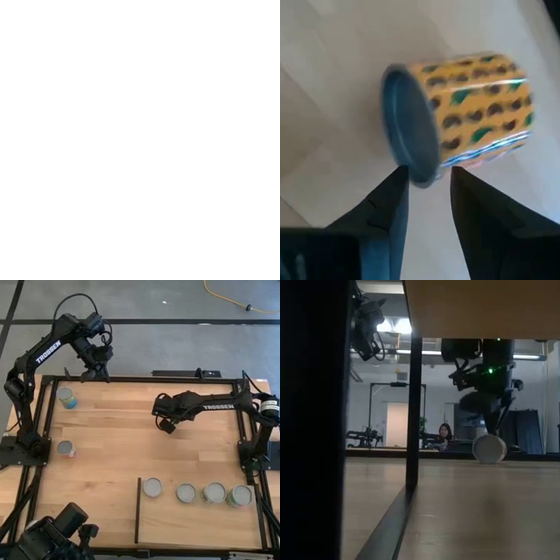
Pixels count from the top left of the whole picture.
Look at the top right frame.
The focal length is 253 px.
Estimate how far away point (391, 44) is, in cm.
15.9
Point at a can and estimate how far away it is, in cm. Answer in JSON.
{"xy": [467, 102], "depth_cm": 11.4}
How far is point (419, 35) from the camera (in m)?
0.167
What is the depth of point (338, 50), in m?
0.146
